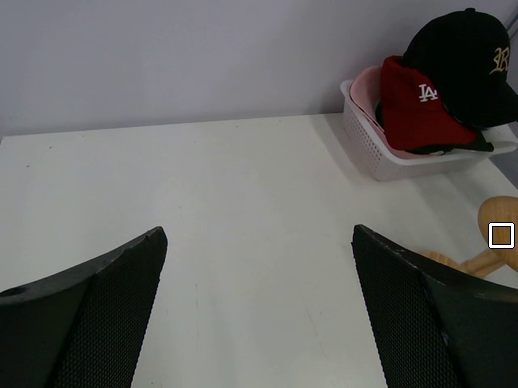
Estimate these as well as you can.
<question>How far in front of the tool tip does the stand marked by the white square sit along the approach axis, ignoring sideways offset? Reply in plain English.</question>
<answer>11.8cm more.</answer>
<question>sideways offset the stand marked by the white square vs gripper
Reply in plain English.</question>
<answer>28.7cm to the right, more or less.</answer>
